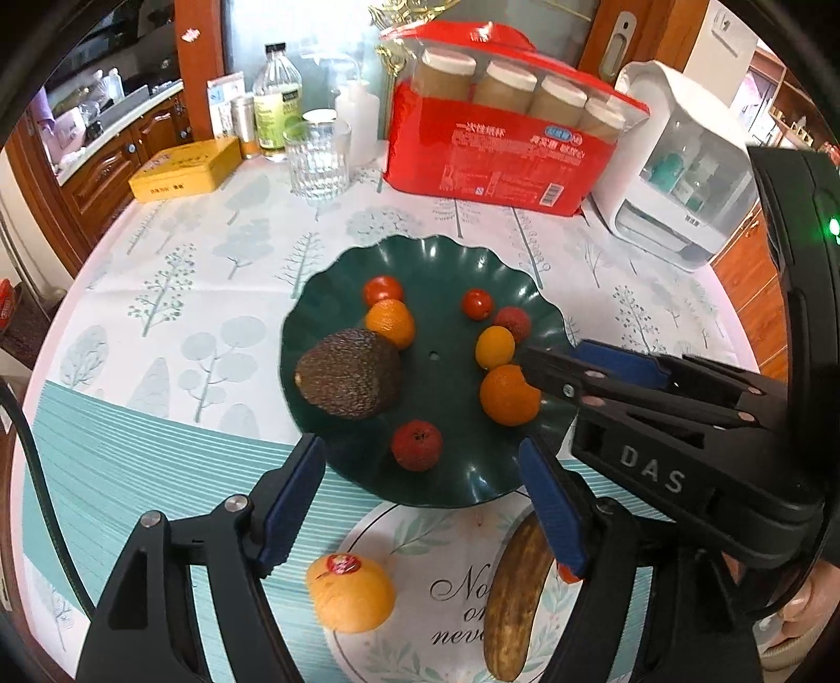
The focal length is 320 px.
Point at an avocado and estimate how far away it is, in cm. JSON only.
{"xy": [349, 373], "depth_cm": 18.8}
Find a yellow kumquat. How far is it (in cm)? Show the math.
Position in the image: (494, 347)
Opposite edges: (474, 354), (513, 340)
Size in the image = sqrt((513 - 474)**2 + (354 - 340)**2) = 41 px
Real size ~ 3.3 cm
Depth = focal length * real size / size in the image = 320 * 3.3 / 41 = 25.8 cm
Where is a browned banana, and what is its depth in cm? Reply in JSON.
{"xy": [517, 588], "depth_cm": 15.7}
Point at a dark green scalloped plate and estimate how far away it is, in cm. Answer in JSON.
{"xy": [472, 273], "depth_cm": 30.0}
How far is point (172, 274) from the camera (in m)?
0.275
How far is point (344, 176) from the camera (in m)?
0.356
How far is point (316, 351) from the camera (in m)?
0.197
